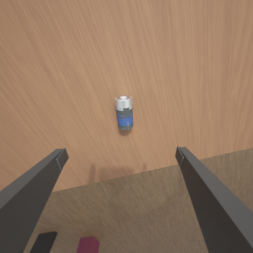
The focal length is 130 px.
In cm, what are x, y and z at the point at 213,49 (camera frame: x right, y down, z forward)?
(11.9, -10.5, 16.6)

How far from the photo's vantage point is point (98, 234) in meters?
2.26

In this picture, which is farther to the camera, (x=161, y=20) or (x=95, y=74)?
(x=95, y=74)

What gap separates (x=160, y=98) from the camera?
20.2cm

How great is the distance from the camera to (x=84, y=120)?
22.9 cm

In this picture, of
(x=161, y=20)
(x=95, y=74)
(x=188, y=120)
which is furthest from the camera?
(x=188, y=120)

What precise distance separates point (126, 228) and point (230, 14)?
8.973 ft

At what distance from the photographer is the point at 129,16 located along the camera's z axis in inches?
6.07

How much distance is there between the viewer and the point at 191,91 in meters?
0.19

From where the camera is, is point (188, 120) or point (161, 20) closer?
point (161, 20)

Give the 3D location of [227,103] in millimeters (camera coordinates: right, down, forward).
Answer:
(169, -39, 201)

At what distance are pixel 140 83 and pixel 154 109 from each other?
49 mm

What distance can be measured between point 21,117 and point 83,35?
6.92 inches

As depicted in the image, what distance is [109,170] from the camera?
0.949 ft

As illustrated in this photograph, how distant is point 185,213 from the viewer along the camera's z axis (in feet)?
6.07

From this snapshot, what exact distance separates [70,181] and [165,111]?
0.28m

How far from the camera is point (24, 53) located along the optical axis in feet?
0.59
